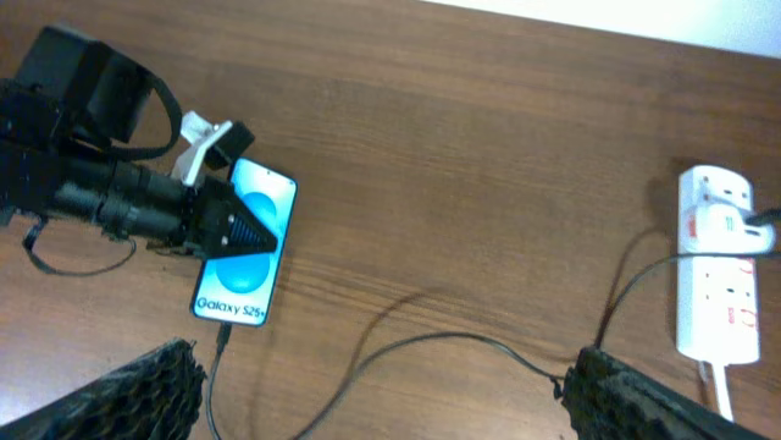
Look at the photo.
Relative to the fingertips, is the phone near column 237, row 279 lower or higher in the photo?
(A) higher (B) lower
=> A
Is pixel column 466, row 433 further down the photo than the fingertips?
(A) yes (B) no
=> A
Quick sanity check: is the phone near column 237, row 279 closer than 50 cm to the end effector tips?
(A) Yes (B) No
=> A
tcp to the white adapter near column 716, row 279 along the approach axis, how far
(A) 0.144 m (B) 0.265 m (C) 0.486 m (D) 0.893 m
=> B
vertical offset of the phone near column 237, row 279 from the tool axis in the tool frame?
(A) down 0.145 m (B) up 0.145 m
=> A
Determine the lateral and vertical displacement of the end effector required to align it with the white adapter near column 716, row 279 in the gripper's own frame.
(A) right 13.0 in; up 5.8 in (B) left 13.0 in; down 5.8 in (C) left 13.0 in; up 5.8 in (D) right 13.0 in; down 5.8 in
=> D
